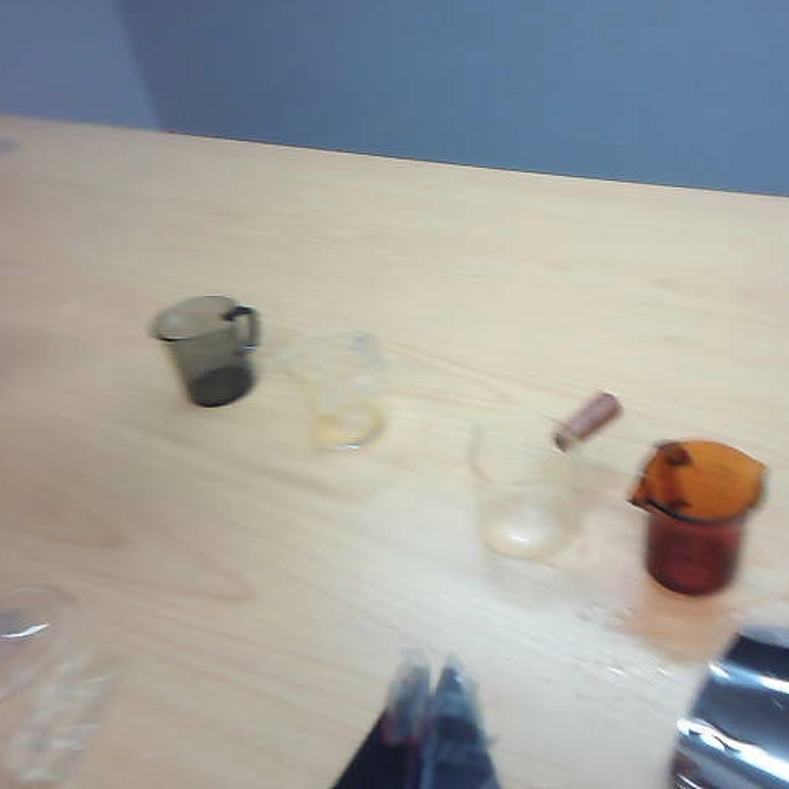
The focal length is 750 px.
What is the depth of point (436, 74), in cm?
172.7
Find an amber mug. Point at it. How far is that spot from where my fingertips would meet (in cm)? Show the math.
Where the fingertips would meet: pixel (432, 683), depth ≈ 9.6 cm
Amber mug: pixel (699, 489), depth ≈ 38.0 cm
Forward = object depth − fingertip depth = 38.0 − 9.6 = 28.4 cm
Right of the fingertips ≈ 10.9 cm
Down from the fingertips ≈ 1.2 cm
Straight-line distance = √(forward² + right² + down²) = √(28.4² + 10.9² + 1.2²) = 30.4 cm
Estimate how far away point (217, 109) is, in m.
2.030
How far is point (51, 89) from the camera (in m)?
1.854
